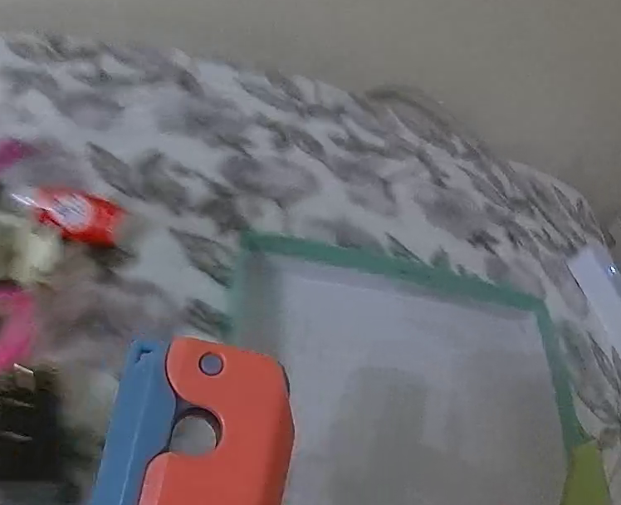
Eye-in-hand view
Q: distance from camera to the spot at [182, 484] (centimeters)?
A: Roughly 9.2 cm
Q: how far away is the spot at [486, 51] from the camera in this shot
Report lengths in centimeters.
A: Roughly 48.0 cm
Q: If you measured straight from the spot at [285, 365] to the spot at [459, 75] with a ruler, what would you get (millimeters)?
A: Roughly 384 mm
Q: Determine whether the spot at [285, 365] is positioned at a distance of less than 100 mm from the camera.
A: Nope
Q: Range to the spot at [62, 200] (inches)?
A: Roughly 10.5 in
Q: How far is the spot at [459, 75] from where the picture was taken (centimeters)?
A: Roughly 50.1 cm
